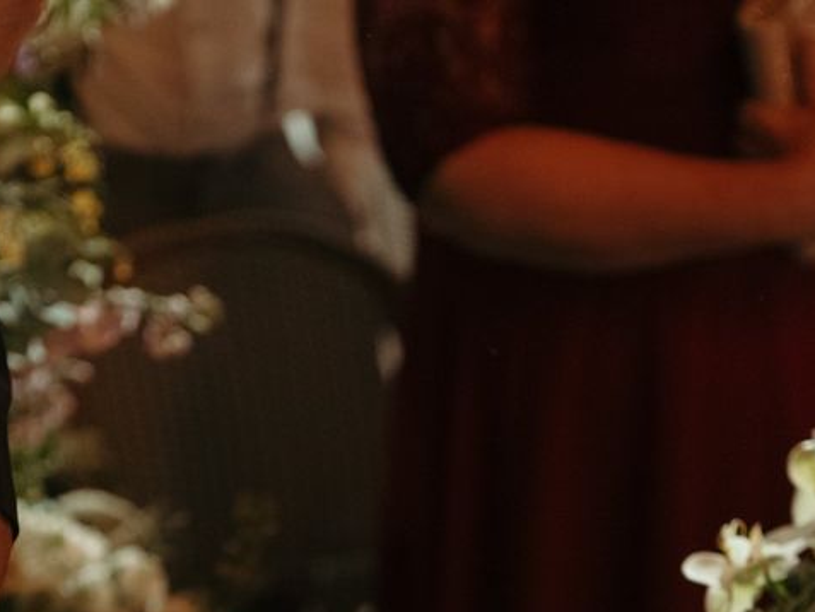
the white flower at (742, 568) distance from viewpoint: 6.2 ft
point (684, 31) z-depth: 8.3 ft
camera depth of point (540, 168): 8.2 ft
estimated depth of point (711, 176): 8.4 ft
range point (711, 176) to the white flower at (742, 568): 2.4 ft
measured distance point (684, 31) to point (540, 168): 0.5 ft
